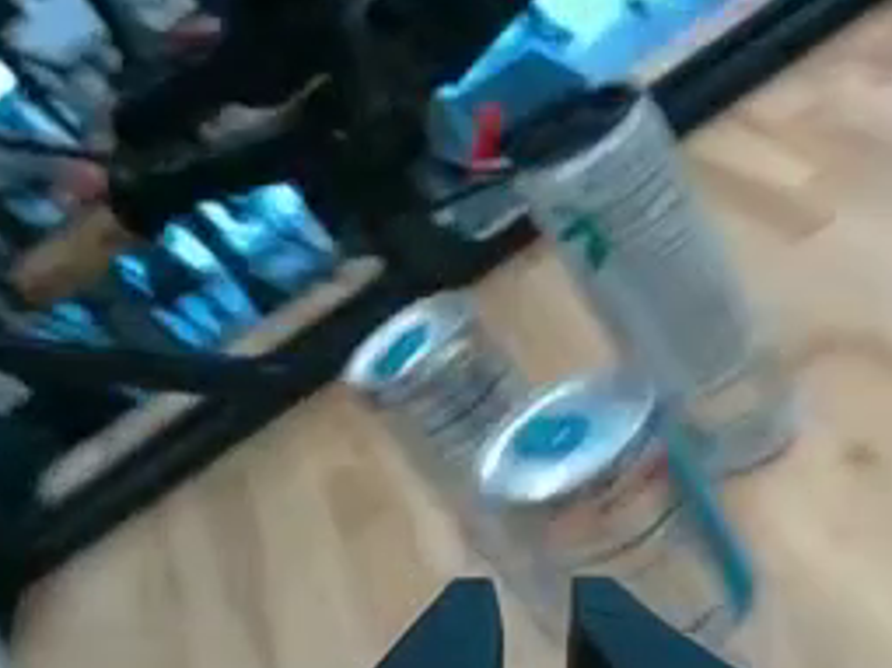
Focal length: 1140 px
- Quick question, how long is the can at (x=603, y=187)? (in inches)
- Looks like 6.3 inches.
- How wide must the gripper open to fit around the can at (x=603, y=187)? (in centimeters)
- 5.2 centimeters wide.
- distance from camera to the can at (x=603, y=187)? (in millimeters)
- Estimated at 398 millimeters.
